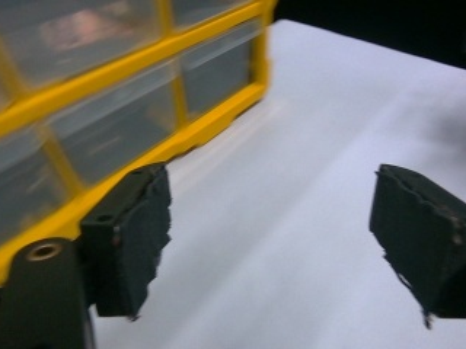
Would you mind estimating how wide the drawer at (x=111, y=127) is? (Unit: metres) 0.107 m
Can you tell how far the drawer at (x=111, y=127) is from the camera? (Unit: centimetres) 26.2 cm
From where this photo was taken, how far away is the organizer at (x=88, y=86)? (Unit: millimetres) 222 mm
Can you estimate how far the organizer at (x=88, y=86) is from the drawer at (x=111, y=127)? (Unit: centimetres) 4.6 cm
